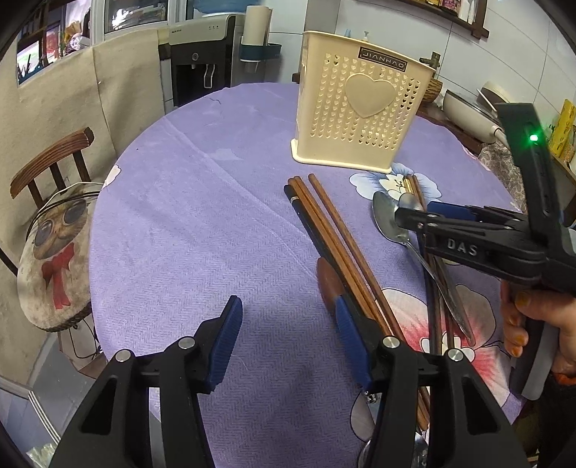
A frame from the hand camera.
the spot at pixel <314, 253> distance to camera: 0.176 m
estimated depth of the spot at pixel <188, 290>: 0.144 m
dist the spot at pixel <343, 246> to the spot at pixel <185, 271>: 0.123 m
the spot at pixel <461, 100> depth beyond the spot at pixel <185, 271>: 0.381 m
nearest to cam (the spot at pixel <320, 377>|the spot at pixel <176, 134>): The spot at pixel <320, 377>
distance camera to the spot at pixel <343, 246>: 0.179 m
